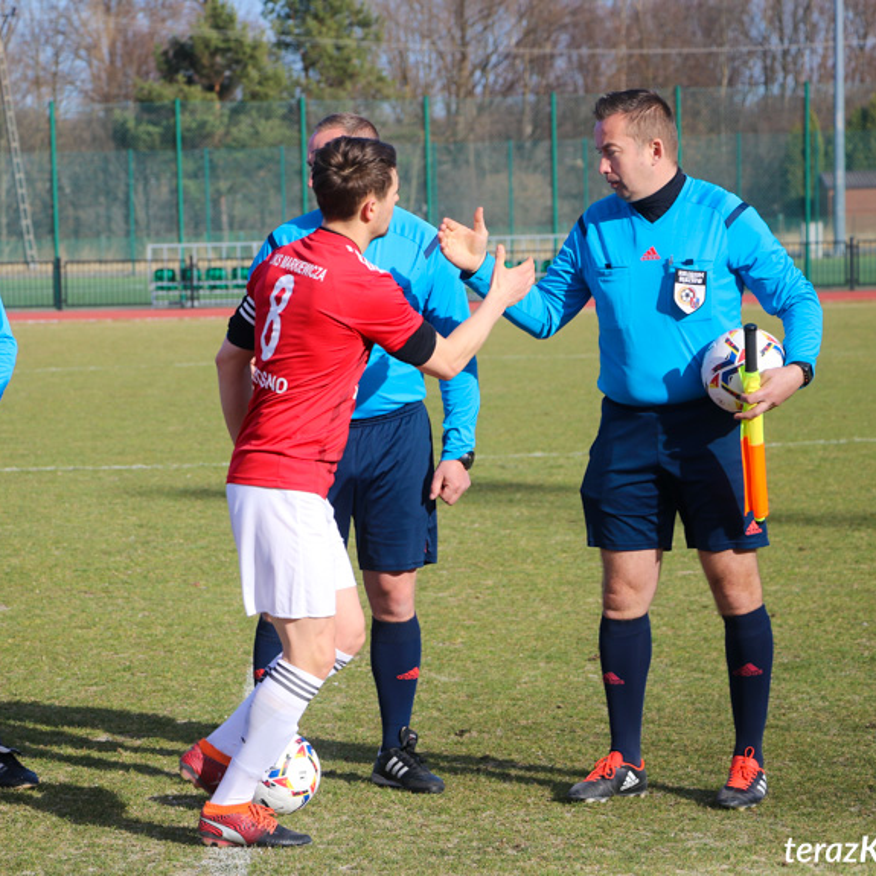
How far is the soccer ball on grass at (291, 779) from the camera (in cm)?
800.8
